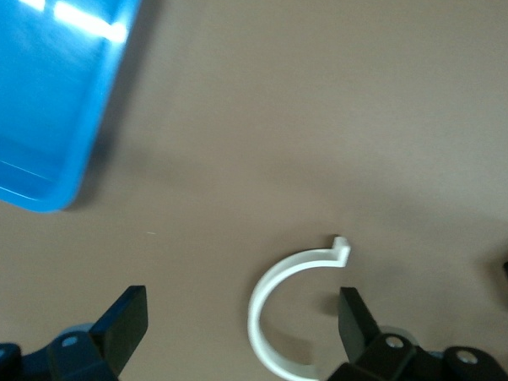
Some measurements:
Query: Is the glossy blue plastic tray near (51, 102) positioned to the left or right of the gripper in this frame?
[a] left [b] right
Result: a
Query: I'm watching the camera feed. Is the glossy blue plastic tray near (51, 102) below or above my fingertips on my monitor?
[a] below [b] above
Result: b
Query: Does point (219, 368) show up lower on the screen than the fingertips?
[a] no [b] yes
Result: b
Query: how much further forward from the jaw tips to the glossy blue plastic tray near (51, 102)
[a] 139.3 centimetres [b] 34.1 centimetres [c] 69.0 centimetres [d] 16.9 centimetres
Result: d
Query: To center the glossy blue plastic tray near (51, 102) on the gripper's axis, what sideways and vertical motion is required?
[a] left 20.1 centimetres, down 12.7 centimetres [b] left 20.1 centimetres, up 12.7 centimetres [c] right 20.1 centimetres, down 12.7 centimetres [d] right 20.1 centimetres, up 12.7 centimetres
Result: b
